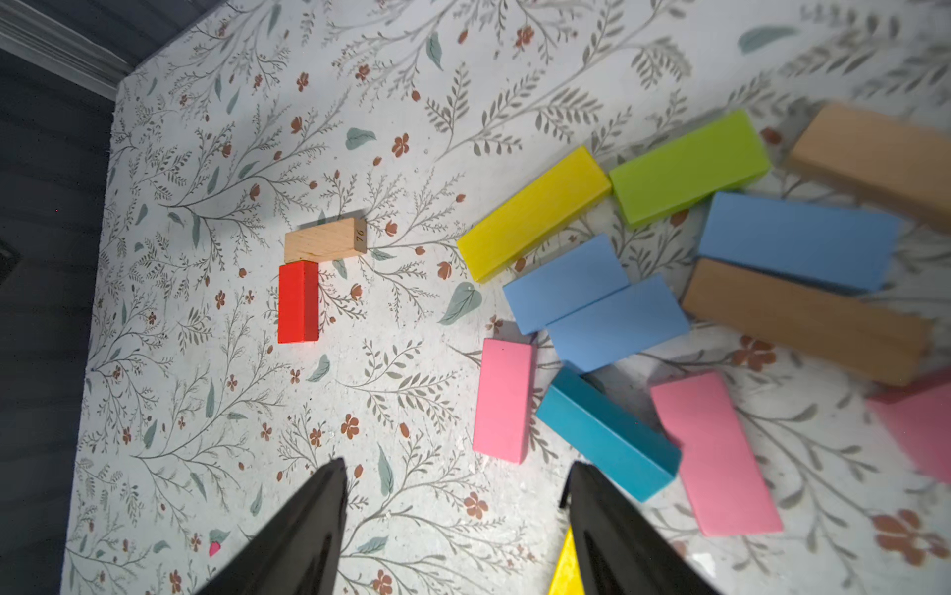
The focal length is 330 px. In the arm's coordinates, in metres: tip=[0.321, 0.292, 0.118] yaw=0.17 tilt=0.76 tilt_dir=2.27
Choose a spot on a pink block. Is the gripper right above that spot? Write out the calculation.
Pink block: pixel (503, 400)
Spot straight below the gripper: (537, 424)
Error right in the picture ≈ -0.019 m
Error up in the picture ≈ 0.010 m
Picture right, in the arm's axes = (cos(yaw), sin(yaw)) = (cos(0.17), sin(0.17)) = (0.986, 0.169)
Picture up, in the arm's axes = (-sin(yaw), cos(yaw)) = (-0.169, 0.986)
Move = error right · picture right + error up · picture up = -0.019 · (0.986, 0.169) + 0.010 · (-0.169, 0.986) = (-0.020, 0.007) m
New position = tip + move = (0.321, 0.292) + (-0.020, 0.007) = (0.301, 0.299) m
Distance to move = √((-0.020)² + 0.007²) = 0.021 m
Lined up (within 0.02 m)? 0.021 ≥ 0.02, so no
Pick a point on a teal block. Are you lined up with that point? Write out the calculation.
Teal block: pixel (607, 433)
Spot straight below the gripper: (537, 424)
Error right in the picture ≈ 0.034 m
Error up in the picture ≈ 0.001 m
Picture right, in the arm's axes = (cos(yaw), sin(yaw)) = (cos(0.17), sin(0.17)) = (0.986, 0.169)
Picture up, in the arm's axes = (-sin(yaw), cos(yaw)) = (-0.169, 0.986)
Move = error right · picture right + error up · picture up = 0.034 · (0.986, 0.169) + 0.001 · (-0.169, 0.986) = (0.033, 0.007) m
New position = tip + move = (0.321, 0.292) + (0.033, 0.007) = (0.354, 0.299) m
Distance to move = √(0.033² + 0.007²) = 0.034 m
Lined up (within 0.02 m)? 0.034 ≥ 0.02, so no
